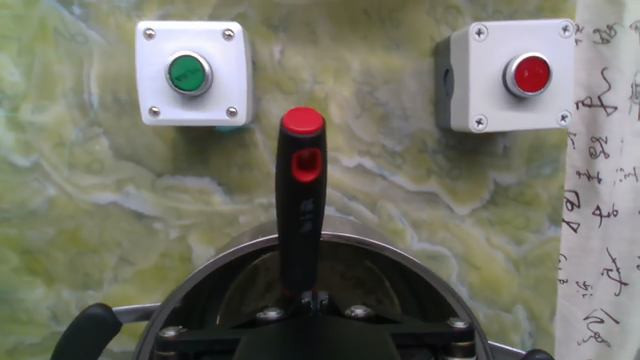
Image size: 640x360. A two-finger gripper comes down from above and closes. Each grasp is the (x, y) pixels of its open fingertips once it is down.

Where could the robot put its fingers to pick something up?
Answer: [[185, 16], [194, 133]]

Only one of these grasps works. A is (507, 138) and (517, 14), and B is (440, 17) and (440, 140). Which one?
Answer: A

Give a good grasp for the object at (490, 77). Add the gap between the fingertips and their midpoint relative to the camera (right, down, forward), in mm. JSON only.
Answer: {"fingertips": [[505, 137], [513, 16]], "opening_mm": 86, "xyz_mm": [135, -70, 328]}

